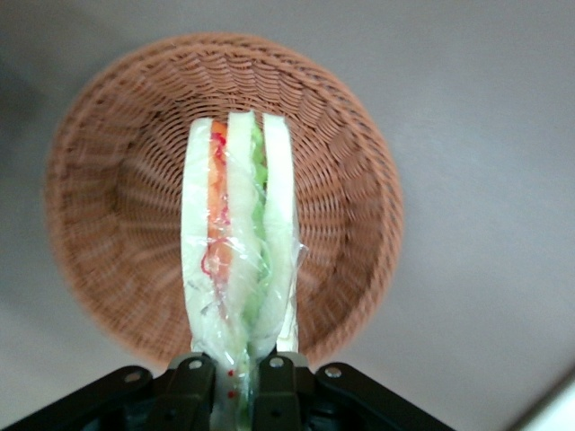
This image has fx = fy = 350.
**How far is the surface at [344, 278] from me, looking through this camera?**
Around 316 millimetres

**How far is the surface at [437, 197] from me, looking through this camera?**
Around 320 millimetres

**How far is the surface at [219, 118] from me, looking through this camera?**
Around 297 millimetres

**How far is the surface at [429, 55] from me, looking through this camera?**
Around 292 millimetres

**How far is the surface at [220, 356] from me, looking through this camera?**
Around 122 millimetres

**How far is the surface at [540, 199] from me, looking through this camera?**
Around 316 millimetres

